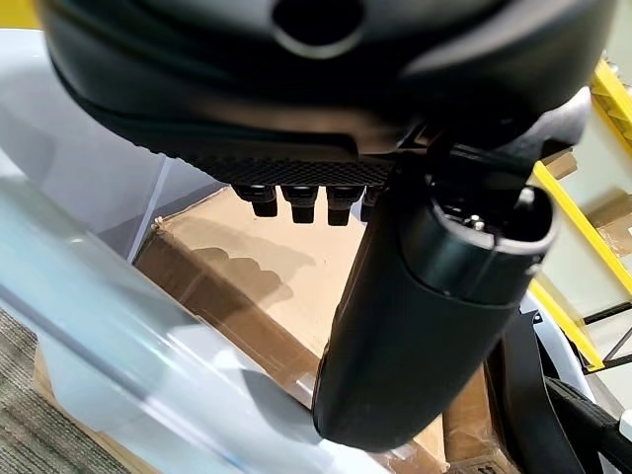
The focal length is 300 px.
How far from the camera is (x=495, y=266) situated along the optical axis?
62 millimetres

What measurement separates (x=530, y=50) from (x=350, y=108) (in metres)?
0.029

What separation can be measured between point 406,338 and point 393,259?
22 mm

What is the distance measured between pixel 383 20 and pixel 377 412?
10.0cm

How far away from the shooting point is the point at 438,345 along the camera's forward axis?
76mm

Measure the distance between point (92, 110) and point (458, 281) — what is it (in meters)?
0.083

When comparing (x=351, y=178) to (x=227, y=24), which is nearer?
(x=227, y=24)

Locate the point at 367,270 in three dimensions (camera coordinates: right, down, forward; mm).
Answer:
(10, 6, 78)

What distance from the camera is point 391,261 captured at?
0.232ft

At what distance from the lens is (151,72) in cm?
5.0

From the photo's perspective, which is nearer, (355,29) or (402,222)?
(355,29)

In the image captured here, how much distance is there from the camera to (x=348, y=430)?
103 millimetres

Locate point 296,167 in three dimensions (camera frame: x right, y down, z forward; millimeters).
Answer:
(-9, -22, 82)

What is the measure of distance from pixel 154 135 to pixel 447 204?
63 mm

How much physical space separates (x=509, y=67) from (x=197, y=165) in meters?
0.071

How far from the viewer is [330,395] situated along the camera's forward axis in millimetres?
101

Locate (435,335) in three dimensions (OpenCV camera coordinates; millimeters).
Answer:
(26, 22, 74)

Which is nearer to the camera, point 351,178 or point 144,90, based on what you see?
point 144,90

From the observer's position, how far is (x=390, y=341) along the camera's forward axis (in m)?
0.079

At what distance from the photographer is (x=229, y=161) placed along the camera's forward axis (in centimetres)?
7.9

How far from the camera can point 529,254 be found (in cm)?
6.1
